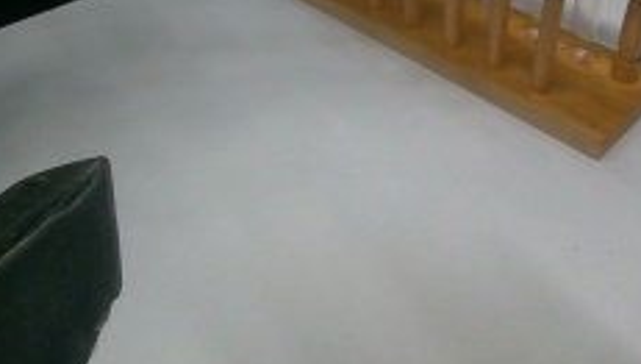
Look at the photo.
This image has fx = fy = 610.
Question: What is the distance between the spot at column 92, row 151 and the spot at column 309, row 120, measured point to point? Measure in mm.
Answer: 122

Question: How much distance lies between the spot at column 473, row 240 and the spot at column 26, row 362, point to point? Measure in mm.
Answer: 229

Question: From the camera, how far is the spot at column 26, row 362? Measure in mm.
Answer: 69

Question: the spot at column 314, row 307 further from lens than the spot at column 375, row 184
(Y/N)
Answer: N

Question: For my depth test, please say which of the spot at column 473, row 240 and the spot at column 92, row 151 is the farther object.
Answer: spot at column 92, row 151

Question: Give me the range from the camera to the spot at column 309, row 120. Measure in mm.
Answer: 339

